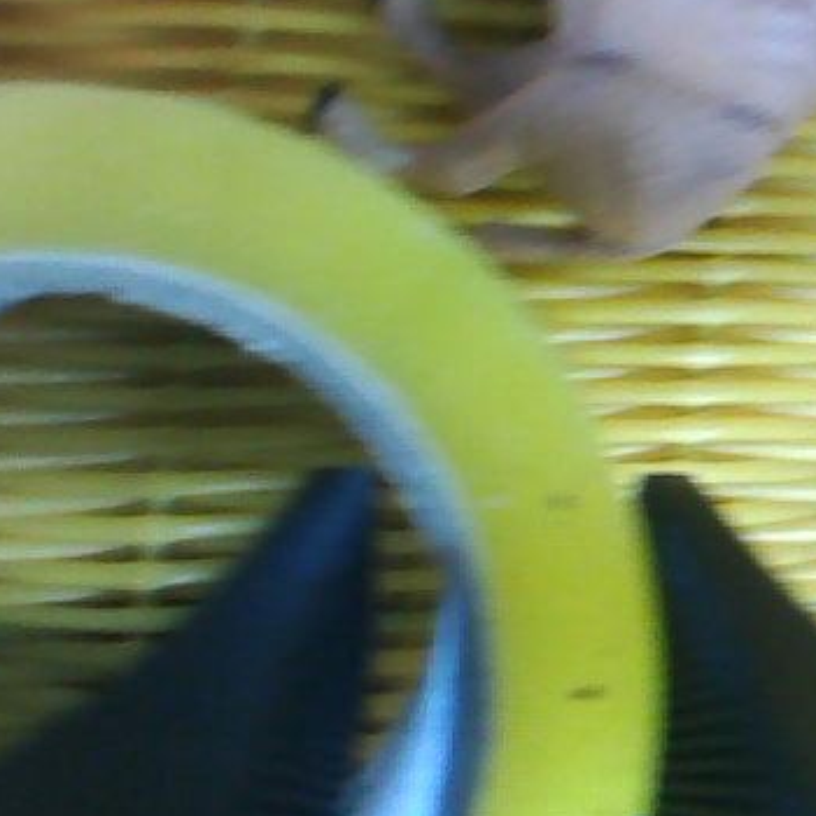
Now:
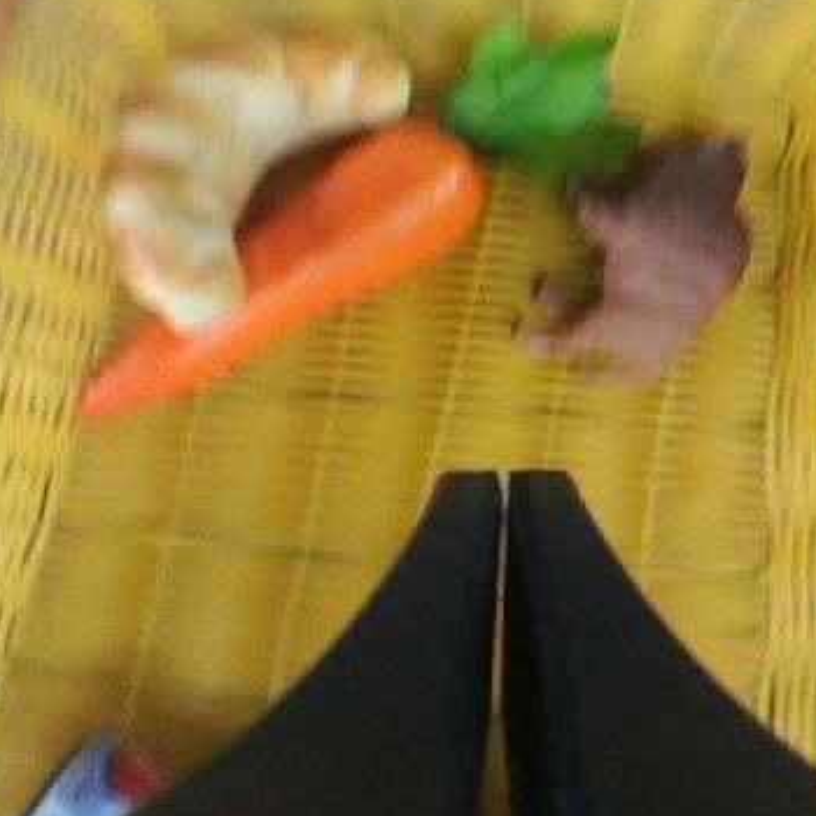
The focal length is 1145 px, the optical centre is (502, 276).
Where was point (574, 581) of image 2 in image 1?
on the gripper
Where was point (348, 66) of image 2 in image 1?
out of view
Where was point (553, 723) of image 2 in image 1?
on the gripper
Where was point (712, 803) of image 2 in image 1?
on the gripper
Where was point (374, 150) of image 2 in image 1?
out of view
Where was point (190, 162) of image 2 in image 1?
out of view
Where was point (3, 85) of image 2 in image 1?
out of view
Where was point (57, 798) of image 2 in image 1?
out of view
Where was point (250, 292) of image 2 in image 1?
out of view
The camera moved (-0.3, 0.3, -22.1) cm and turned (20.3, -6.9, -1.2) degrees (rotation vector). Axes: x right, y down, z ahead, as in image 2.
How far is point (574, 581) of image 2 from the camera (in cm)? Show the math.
In image 1: it moves with the camera, so can't triangulate
Depth ≈ 8.9 cm
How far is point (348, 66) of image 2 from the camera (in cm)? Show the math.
In image 1: out of view, so can't triangulate
Depth ≈ 36.4 cm
